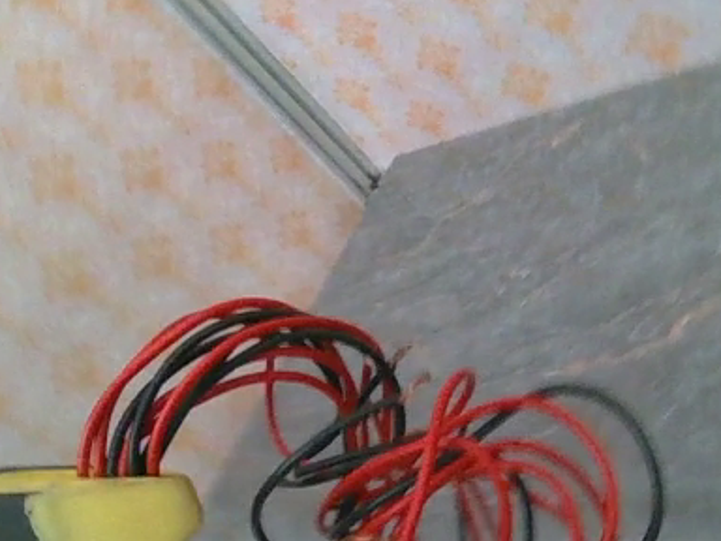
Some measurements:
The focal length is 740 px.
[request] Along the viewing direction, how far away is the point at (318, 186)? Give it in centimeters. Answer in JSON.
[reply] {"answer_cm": 95.1}
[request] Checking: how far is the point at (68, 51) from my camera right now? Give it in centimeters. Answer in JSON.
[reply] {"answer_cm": 77.1}
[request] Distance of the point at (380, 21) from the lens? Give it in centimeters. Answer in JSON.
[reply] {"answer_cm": 77.2}
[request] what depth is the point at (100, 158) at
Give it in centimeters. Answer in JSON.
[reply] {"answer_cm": 78.0}
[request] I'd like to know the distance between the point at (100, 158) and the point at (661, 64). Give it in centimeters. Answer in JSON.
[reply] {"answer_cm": 55.4}
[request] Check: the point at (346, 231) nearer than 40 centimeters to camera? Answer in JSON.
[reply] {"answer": false}
